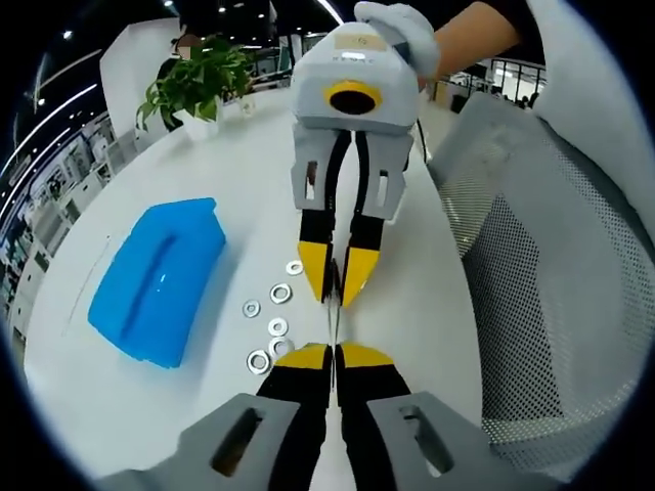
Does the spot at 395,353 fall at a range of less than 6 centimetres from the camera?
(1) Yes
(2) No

2

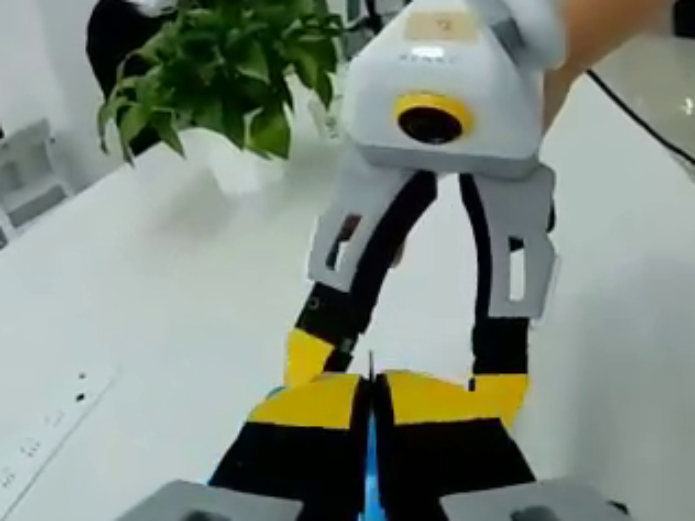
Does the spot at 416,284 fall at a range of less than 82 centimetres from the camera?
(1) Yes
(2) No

1

